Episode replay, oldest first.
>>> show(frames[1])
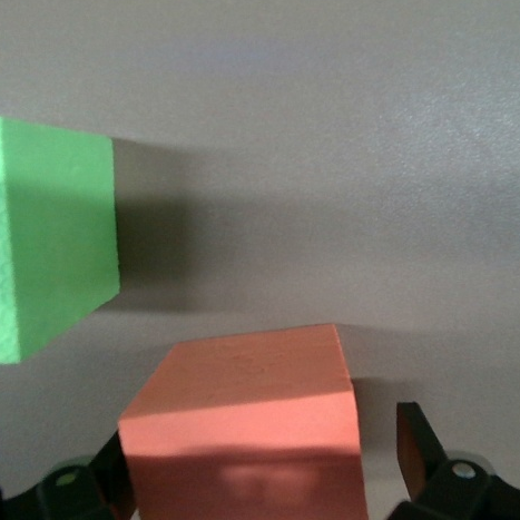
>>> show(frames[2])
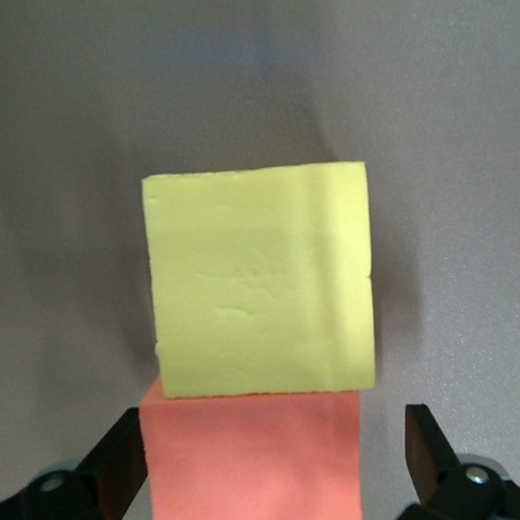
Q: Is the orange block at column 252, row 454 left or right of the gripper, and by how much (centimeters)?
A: 0.6 cm left
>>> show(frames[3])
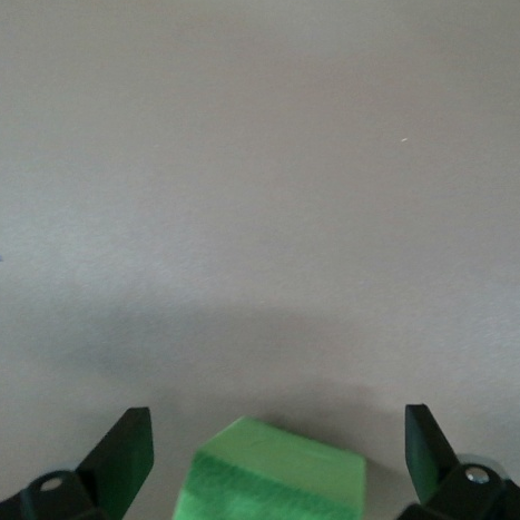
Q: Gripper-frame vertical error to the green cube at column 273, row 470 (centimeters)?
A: 1.5 cm down
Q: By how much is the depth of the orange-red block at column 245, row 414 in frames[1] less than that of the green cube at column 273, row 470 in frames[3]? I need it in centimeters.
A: 4.3 cm
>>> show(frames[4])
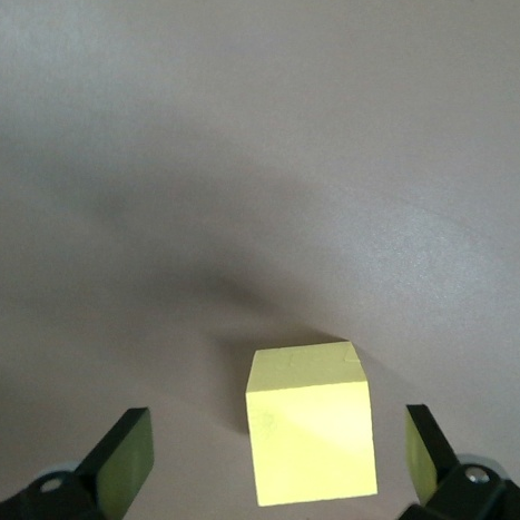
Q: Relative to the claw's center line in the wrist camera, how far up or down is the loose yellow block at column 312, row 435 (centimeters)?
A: 3.2 cm down
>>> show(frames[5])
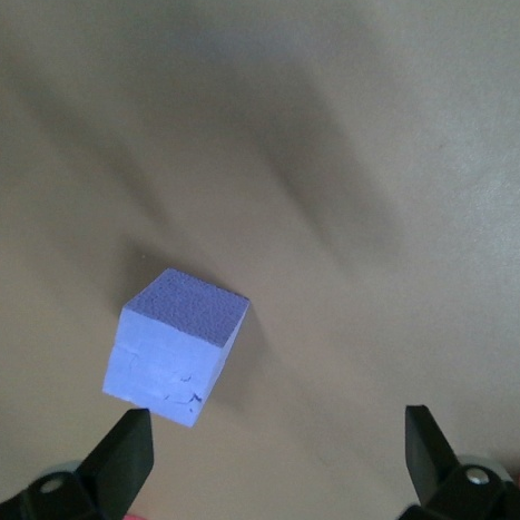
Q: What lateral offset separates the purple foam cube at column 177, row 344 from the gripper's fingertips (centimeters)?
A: 6.0 cm left
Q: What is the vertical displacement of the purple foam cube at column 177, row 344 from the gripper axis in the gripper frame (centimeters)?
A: 0.2 cm up
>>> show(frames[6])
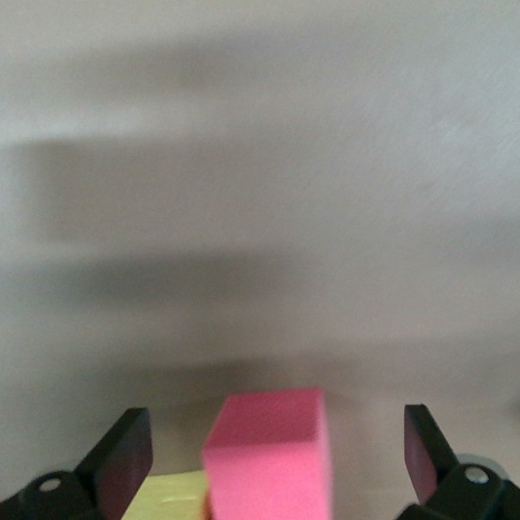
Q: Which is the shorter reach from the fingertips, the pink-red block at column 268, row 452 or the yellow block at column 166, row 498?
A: the pink-red block
